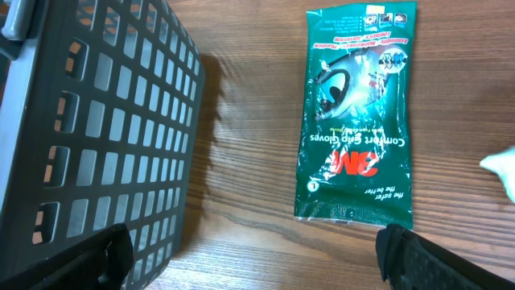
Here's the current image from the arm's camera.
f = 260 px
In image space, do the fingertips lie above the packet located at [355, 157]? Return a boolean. false
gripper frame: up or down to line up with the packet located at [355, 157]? down
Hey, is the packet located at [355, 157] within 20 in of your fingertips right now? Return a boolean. true
